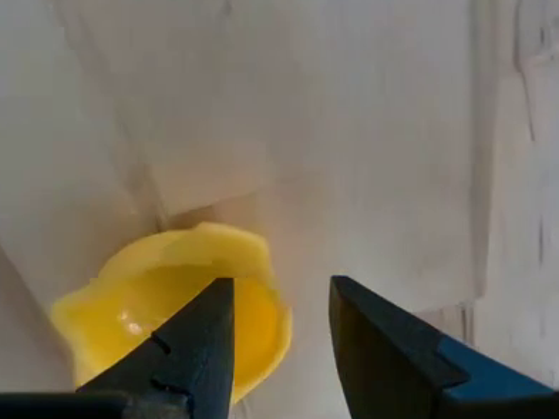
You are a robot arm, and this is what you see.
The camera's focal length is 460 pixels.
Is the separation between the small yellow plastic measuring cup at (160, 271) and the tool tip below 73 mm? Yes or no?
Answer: yes
